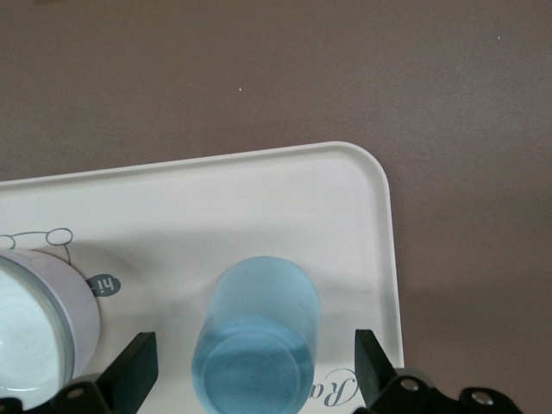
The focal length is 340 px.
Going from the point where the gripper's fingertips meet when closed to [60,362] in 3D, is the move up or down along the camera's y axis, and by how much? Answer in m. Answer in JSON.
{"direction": "down", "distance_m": 0.019}

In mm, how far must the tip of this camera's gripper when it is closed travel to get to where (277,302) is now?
19

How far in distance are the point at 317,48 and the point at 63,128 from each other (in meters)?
0.18

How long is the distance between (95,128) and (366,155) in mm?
182

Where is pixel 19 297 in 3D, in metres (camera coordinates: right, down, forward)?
(-0.138, 0.046, 0.176)

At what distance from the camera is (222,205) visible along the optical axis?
225 mm

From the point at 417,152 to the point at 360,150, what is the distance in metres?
0.04

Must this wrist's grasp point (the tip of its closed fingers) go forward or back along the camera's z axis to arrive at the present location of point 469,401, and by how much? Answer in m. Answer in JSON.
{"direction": "back", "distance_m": 0.069}

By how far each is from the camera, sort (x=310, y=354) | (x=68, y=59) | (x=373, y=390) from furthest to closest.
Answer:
(x=68, y=59), (x=310, y=354), (x=373, y=390)

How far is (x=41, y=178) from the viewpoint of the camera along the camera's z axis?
223mm

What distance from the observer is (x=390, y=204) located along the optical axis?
22.5cm

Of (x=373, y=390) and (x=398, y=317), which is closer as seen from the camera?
(x=373, y=390)

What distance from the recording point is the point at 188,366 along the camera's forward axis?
0.23 meters

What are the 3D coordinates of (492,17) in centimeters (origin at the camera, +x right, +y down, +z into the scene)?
(13.8, -12.4, 21.3)

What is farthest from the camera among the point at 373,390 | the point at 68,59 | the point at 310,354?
the point at 68,59

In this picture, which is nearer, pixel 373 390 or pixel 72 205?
pixel 373 390

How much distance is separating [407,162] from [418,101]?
1.60 inches

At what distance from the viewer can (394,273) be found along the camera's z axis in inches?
8.88

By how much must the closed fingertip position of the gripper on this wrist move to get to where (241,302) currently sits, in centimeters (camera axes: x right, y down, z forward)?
(-0.8, -1.6, 0.3)

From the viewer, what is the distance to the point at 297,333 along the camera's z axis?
0.487 ft

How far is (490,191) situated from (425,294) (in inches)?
3.22

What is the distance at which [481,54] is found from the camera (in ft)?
0.71

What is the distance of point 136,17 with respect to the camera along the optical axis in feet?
0.71

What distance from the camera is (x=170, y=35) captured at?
218 mm

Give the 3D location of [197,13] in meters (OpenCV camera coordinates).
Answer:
(-0.053, -0.129, 0.216)

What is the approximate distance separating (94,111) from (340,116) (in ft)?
0.54
